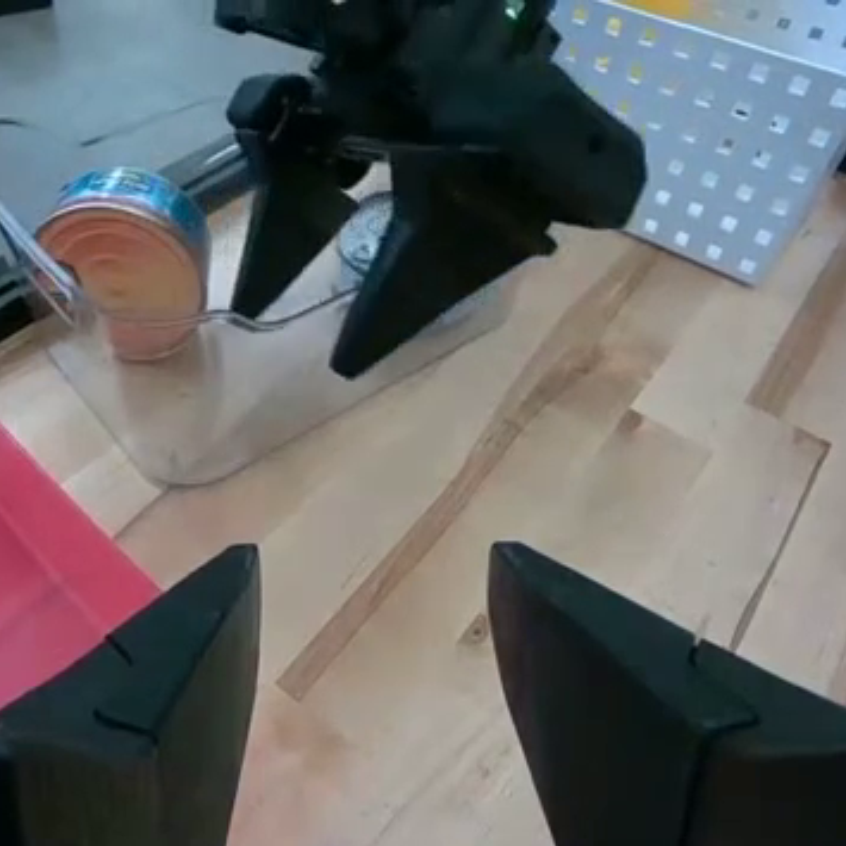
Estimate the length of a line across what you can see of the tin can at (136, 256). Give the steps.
True span ≈ 5.9 cm
Edge pixels: (83, 293), (201, 212)
Span in pixels = √((201 − 83)² + (293 − 212)²) = 143 px
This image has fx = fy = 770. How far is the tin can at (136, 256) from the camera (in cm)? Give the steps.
Depth = focal length × true span / span in pixels = 770 × 5.9 / 143 = 31.8 cm
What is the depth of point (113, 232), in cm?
30.0
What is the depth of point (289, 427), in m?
0.369
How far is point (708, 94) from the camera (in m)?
0.407
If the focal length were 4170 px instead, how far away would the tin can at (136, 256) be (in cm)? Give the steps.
Depth = focal length × true span / span in pixels = 4170 × 5.9 / 143 = 172.0 cm
